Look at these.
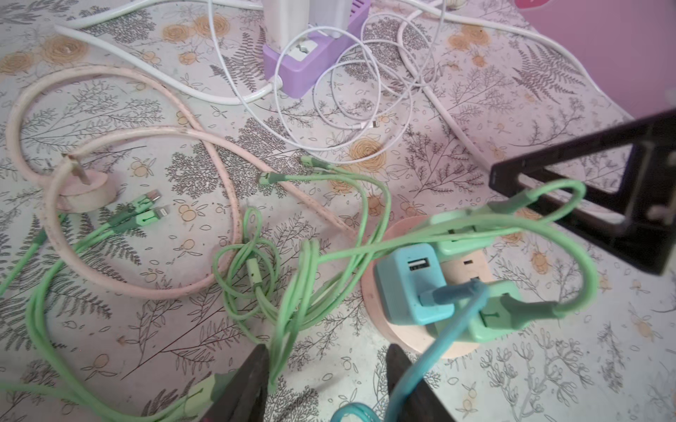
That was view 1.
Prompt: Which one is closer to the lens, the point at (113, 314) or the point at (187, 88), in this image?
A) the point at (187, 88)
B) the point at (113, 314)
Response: B

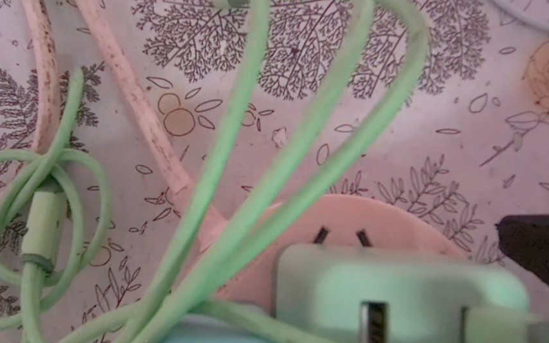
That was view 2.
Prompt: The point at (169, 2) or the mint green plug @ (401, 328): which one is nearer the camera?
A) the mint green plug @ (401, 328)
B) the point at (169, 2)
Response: A

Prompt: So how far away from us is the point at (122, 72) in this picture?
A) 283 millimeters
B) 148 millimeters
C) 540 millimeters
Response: B

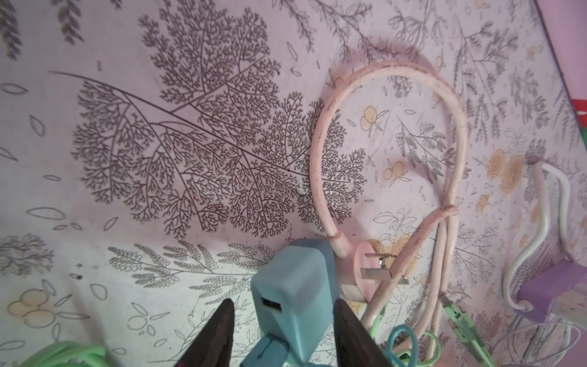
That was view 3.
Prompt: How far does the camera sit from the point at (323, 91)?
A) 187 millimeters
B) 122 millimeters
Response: B

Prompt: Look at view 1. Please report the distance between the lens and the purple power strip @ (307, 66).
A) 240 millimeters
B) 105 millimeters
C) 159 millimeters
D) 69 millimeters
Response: A

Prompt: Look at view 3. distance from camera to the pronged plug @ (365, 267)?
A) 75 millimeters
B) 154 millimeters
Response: B

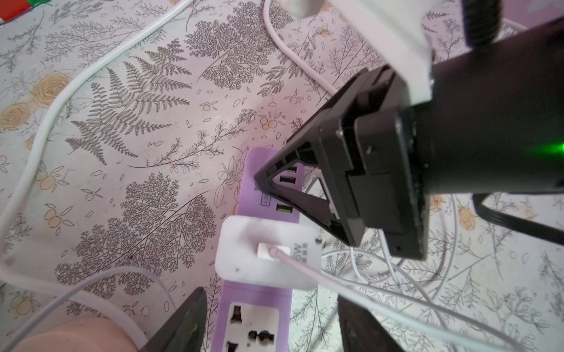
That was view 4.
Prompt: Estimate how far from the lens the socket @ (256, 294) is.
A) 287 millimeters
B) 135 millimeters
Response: B

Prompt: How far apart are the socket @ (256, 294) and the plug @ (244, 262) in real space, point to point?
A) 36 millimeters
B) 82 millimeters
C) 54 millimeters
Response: C

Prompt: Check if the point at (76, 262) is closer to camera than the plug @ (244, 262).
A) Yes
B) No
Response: B

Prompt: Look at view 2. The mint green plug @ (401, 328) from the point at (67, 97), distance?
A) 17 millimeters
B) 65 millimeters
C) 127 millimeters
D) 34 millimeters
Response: C

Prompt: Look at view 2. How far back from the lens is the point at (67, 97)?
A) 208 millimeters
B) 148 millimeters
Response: B

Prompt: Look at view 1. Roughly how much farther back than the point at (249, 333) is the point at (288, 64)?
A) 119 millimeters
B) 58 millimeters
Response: B

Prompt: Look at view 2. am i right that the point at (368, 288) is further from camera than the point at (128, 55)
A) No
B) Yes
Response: A

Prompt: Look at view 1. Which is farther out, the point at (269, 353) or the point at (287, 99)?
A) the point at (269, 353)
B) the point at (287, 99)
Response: B

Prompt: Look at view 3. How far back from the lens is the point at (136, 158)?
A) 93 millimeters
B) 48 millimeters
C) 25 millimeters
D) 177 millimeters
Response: A

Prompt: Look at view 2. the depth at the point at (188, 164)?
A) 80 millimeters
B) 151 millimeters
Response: B

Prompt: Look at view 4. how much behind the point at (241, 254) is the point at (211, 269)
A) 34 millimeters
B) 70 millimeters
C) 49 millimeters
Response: B

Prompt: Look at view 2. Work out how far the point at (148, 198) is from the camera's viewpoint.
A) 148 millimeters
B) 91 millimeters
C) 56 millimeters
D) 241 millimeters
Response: A

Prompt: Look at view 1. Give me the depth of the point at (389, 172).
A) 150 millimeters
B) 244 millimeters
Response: B

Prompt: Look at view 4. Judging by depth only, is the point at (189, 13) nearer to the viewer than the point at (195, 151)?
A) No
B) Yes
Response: A

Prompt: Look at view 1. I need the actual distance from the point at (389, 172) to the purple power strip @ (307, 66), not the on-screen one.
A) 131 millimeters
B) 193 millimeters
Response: A

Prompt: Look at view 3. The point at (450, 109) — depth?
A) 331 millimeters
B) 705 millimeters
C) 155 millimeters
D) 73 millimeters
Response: C

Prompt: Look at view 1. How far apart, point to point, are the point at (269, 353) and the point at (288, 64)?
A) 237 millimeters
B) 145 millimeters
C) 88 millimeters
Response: A

